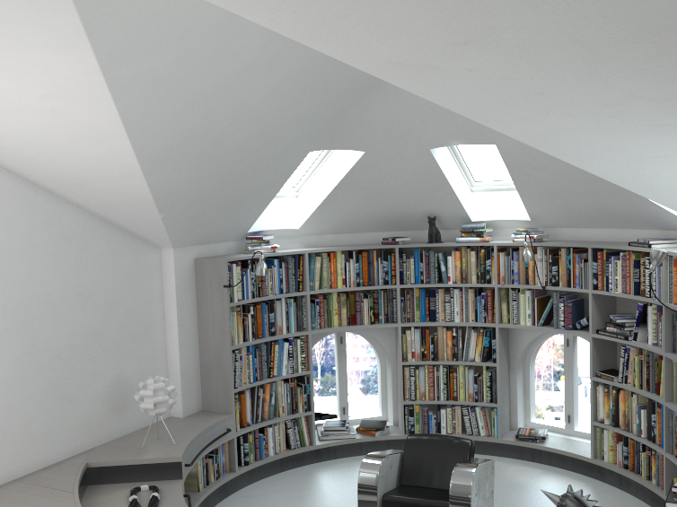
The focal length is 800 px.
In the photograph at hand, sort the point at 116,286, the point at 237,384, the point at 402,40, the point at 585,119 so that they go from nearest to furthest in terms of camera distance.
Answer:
1. the point at 402,40
2. the point at 585,119
3. the point at 116,286
4. the point at 237,384

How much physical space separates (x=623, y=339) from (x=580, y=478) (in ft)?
4.44

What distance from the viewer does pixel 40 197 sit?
5.64m

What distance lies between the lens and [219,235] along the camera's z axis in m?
7.08

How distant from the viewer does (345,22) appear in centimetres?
308

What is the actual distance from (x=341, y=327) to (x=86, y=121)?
12.6ft

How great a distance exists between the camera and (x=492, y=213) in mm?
7686

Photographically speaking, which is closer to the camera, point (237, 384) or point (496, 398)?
point (237, 384)

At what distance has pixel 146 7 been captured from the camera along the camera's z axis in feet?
11.6

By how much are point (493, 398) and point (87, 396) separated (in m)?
3.78

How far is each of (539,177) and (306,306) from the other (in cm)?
242

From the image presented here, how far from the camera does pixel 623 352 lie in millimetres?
6646

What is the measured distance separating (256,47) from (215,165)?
4.52 feet

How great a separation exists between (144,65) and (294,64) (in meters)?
1.17

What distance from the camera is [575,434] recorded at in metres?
7.64

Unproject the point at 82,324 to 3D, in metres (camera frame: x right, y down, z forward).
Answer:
(-1.95, 0.54, 5.98)

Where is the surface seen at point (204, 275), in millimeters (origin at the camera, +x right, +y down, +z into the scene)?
(-1175, 189, 6934)

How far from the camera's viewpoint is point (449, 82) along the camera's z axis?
3395mm

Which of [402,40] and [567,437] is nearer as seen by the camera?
[402,40]

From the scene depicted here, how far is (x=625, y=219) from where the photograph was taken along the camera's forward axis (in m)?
6.77

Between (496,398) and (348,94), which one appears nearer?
(348,94)

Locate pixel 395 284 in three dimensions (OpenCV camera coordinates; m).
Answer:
(0.55, 0.31, 7.78)

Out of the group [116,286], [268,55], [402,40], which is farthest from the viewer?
[116,286]
